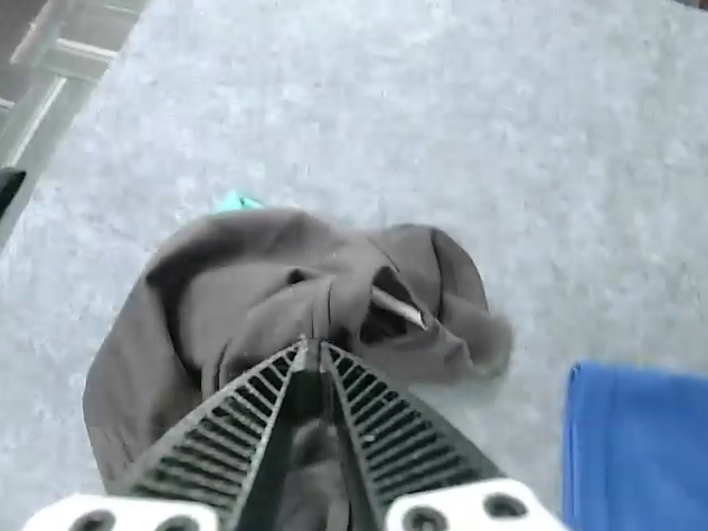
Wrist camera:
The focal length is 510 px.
Identify the one closer to the camera: the spot at (x=501, y=276) or the spot at (x=72, y=195). The spot at (x=501, y=276)
what depth is the spot at (x=418, y=87) at 14 in
What's the distance to the spot at (x=593, y=127) from the camera position? 13 in
Distance of the spot at (x=38, y=501) from the lens? 13 in
Where along the depth axis is the spot at (x=270, y=145), counting from the camera? 14 in
Tell me the distance from the viewpoint to the spot at (x=565, y=143). 13 in
